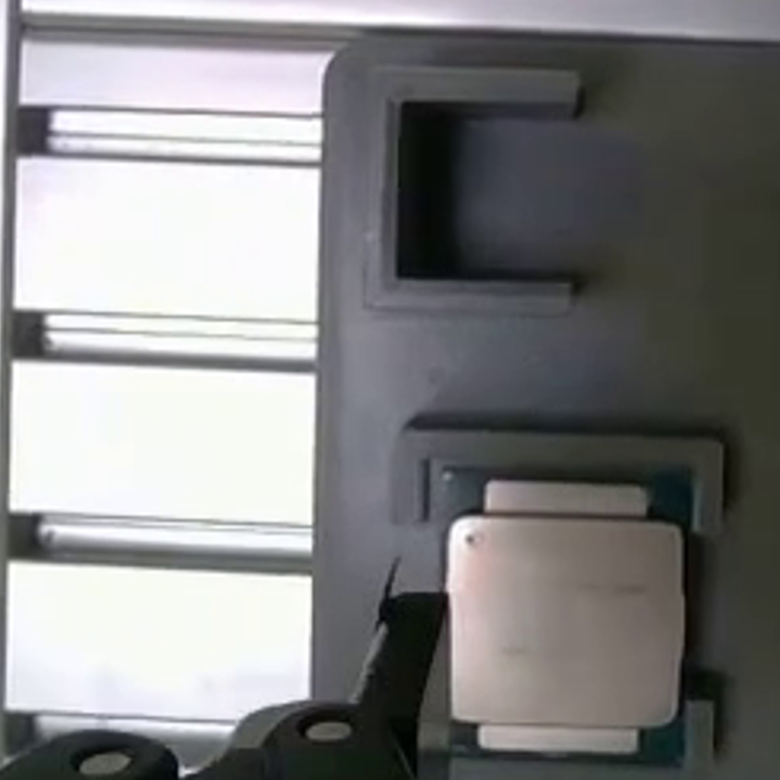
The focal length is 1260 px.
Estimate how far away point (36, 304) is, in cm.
24.3
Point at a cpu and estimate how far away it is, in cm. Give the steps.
Position in the image: (568, 622)
Endpoints: (559, 759), (566, 476)
Size in the image = √((566 − 559)² + (759 − 476)²) = 283 px
Physical size ≈ 5.2 cm
Depth = focal length × physical size ÷ size in the image = 1260 × 5.2 ÷ 283 = 23.2 cm
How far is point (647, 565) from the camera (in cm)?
22.1
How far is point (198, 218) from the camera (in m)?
0.242
